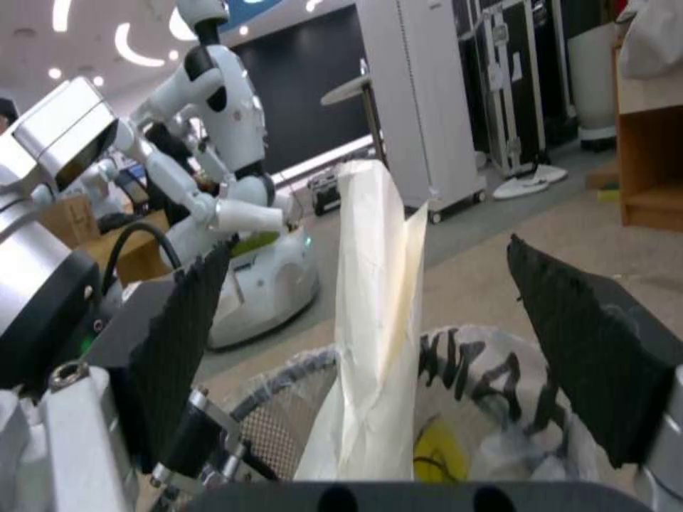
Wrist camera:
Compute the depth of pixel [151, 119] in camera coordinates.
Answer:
1345mm
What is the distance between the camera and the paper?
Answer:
169mm
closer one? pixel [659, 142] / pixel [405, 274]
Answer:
Pixel [405, 274]
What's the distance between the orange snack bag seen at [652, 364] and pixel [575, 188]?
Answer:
Not found
